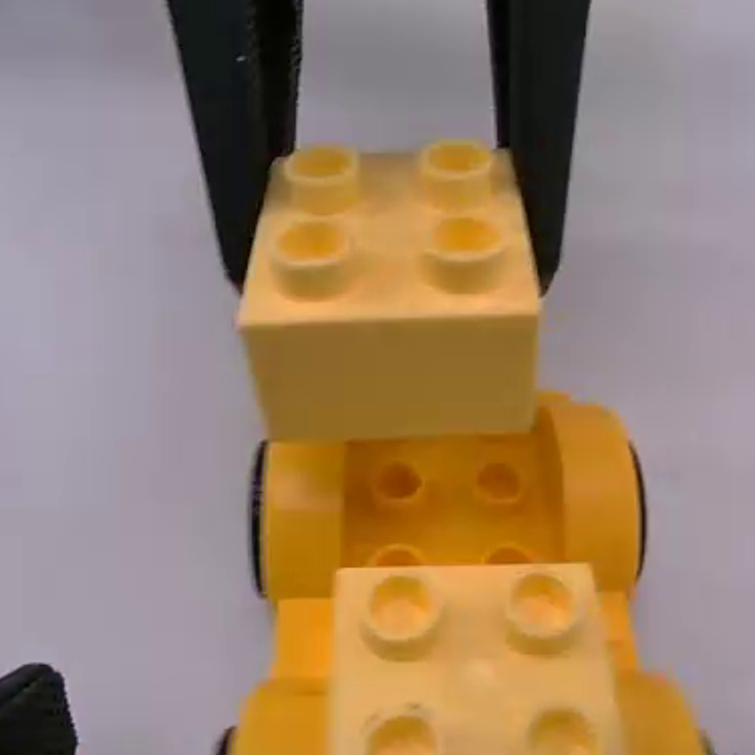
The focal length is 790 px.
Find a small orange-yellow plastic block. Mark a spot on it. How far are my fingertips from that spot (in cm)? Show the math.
Where the fingertips would meet: at (449, 705), depth ≈ 9.5 cm
Small orange-yellow plastic block: at (389, 307), depth ≈ 8.3 cm
Ahead = object depth - fingertip depth = 8.3 - 9.5 = -1.2 cm
Right of the fingertips ≈ -0.6 cm
Down from the fingertips ≈ -4.6 cm
Distance = √(ahead² + right² + down²) = √((-1.2)² + (-0.6)² + (-4.6)²) = 4.8 cm
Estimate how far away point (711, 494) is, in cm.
15.5
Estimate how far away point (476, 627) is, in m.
0.087
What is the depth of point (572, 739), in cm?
7.9
